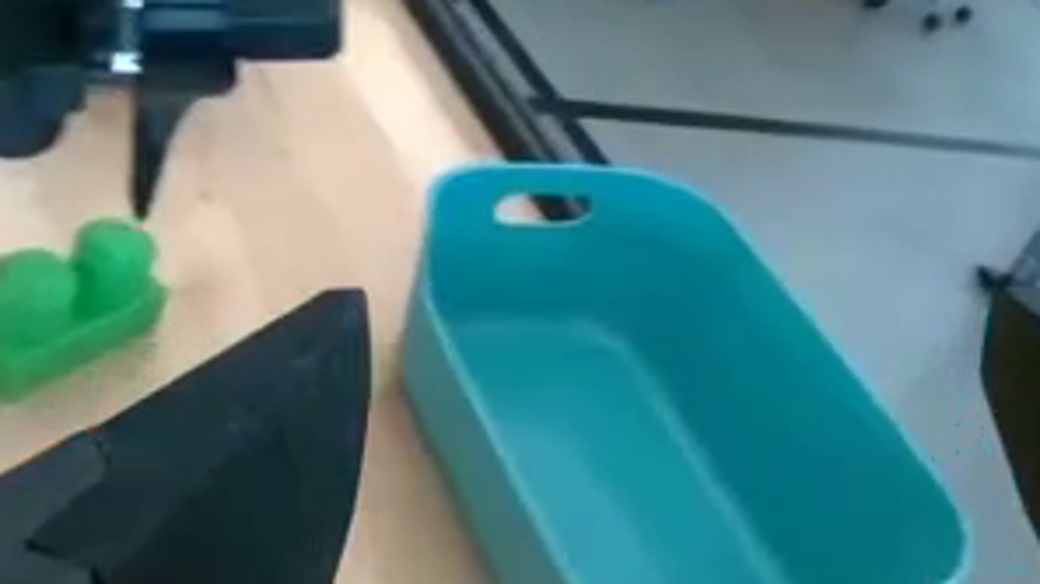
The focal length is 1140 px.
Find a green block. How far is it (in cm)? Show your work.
Pixel: (61, 309)
Endpoints: (28, 249), (84, 361)
Size in pixels = √((84 - 28)² + (361 - 249)²) = 125 px
Real size ≈ 4.1 cm
Depth = focal length × real size / size in pixels = 1140 × 4.1 / 125 = 37.4 cm
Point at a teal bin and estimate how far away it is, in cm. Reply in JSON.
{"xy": [698, 494], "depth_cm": 43.9}
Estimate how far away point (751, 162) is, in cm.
259.4
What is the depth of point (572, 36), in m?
2.756
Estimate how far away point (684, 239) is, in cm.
47.2
